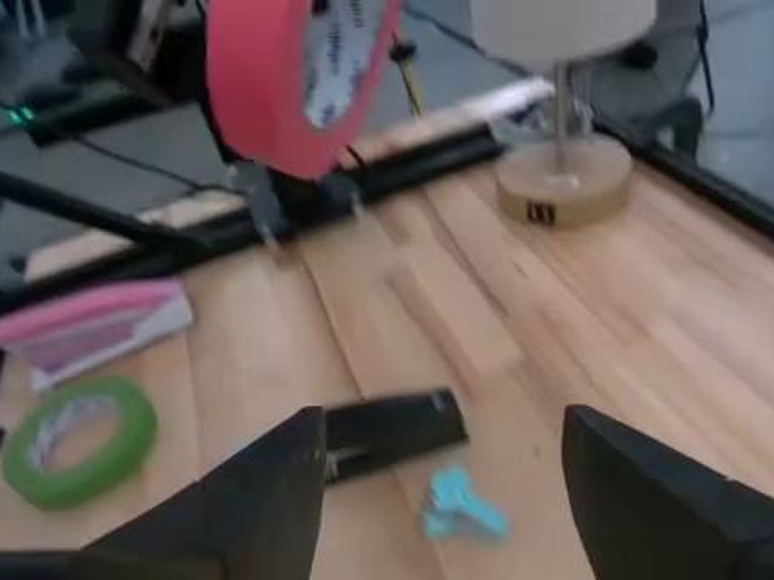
With the photo rotated by two full turns, is the green tape roll at (58, 490) to the left or right of the red-pink tape roll at (296, 62)? left
If you numbered the green tape roll at (58, 490) and the red-pink tape roll at (296, 62) from left to right, which would get number 1: the green tape roll at (58, 490) or the red-pink tape roll at (296, 62)? the green tape roll
Using a depth slice that isolates whichever of the green tape roll at (58, 490) and the red-pink tape roll at (296, 62) is nearer, would the slice exclude the red-pink tape roll at (296, 62)? no
